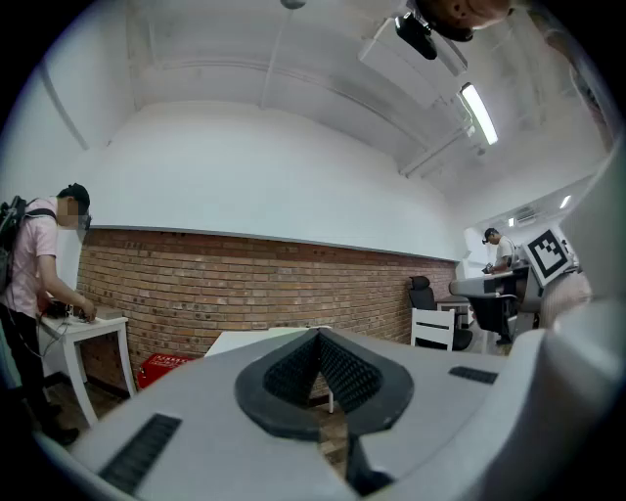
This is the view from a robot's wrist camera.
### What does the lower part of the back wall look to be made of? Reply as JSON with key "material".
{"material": "brick"}

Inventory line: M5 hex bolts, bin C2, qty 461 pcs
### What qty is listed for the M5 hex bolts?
The listed quantity is 461 pcs.

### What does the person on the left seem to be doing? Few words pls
Handling small items on a table

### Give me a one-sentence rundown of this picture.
A fisheye view past a gripper's dark jaws shows a room with white upper walls and a low brick section, with people working at either side.

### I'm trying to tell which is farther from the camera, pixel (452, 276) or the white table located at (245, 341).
In this photo, of pixel (452, 276) and the white table located at (245, 341), the more distant one is pixel (452, 276).

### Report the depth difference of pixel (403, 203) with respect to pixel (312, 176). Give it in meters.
Depth-wise, pixel (403, 203) exceeds pixel (312, 176) by 0.49 m.

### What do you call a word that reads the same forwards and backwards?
A palindrome

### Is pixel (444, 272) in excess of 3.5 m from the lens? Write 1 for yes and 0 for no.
0

